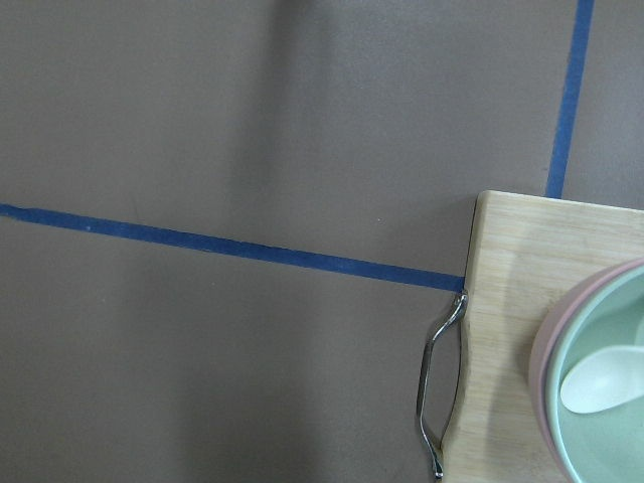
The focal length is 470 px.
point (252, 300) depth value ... 0.300 m
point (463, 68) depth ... 0.293 m
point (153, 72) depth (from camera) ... 0.299 m
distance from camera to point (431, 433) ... 0.297 m
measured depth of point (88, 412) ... 0.304 m
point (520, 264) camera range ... 0.280 m
